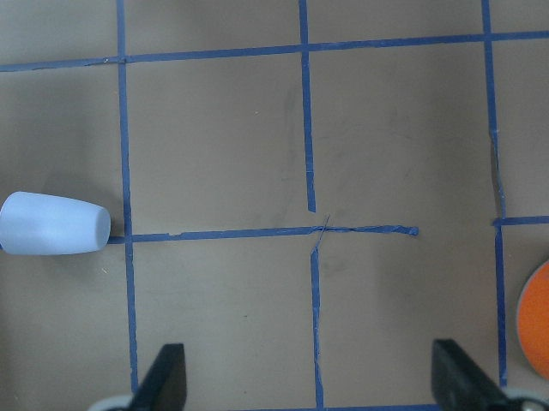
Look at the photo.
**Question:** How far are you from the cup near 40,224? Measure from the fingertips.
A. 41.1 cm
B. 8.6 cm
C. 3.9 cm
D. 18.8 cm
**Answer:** A.

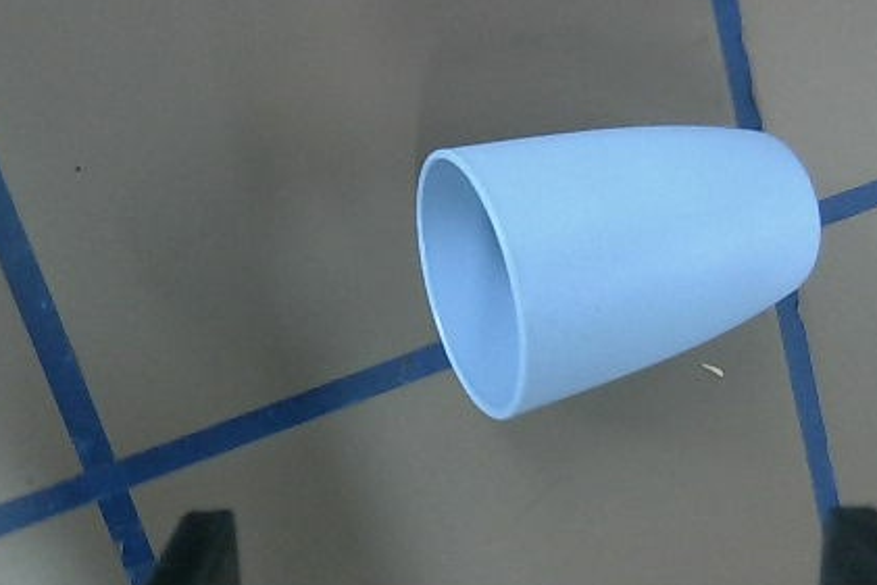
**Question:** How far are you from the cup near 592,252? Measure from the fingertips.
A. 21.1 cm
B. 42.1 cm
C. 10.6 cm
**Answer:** C.

